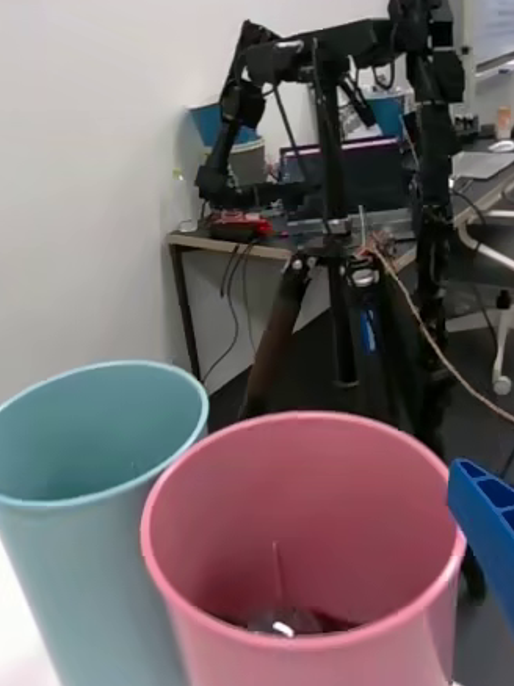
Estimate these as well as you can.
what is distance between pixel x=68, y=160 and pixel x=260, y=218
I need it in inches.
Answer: roughly 23.0 inches
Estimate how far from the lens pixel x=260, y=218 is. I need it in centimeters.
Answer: Pixel x=260, y=218 sits about 185.0 centimeters away.
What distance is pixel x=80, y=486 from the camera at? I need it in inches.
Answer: Depth: 19.8 inches.
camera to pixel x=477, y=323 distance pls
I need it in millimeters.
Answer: Roughly 2540 millimeters.
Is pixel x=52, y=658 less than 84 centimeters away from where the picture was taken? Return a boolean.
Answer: True
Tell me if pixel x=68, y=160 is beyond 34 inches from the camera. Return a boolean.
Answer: True
